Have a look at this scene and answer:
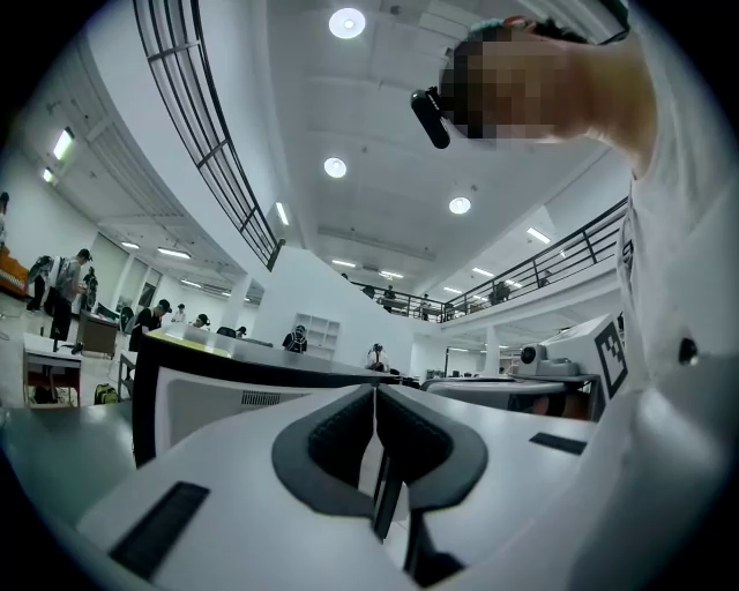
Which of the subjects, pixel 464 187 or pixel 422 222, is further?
pixel 422 222

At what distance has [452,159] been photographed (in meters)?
2.958

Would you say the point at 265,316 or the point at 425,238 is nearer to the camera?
the point at 265,316

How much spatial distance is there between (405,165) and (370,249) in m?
3.121

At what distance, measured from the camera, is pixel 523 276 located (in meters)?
3.531

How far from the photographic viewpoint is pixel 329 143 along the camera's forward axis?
3.025 metres

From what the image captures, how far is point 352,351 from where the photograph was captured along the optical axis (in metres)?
3.868

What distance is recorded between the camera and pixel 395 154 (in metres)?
3.117

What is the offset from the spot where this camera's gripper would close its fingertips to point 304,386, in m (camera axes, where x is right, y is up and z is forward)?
(-0.091, -0.056, 0.083)

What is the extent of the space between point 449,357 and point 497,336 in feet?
8.337

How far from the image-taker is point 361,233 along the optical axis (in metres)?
5.506

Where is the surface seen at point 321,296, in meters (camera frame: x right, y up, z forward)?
(-1.242, 0.038, 4.176)

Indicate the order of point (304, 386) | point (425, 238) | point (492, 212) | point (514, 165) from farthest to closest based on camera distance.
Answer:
point (425, 238), point (492, 212), point (514, 165), point (304, 386)

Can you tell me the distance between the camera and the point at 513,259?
15.802 feet

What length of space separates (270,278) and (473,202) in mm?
5409

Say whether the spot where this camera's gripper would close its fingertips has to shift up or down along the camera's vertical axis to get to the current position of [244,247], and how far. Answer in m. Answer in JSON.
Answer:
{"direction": "up", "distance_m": 1.038}

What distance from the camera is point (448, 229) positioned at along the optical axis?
4.625 metres

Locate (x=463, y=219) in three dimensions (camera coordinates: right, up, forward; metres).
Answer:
(2.502, 2.136, 4.228)

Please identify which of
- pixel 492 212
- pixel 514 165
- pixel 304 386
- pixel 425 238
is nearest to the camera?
pixel 304 386

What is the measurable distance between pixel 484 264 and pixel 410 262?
262.0 cm

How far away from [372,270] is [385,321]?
9.434 ft

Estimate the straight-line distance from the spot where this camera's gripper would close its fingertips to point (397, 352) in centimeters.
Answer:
448.9

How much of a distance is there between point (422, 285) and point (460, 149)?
4935 millimetres

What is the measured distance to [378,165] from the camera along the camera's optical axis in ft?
11.215

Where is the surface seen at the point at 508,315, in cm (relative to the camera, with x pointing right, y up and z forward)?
(310.7, -41.3, 337.4)

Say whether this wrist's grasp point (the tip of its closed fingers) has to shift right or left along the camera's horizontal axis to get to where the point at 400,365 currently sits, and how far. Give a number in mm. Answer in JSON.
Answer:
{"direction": "right", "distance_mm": 696}
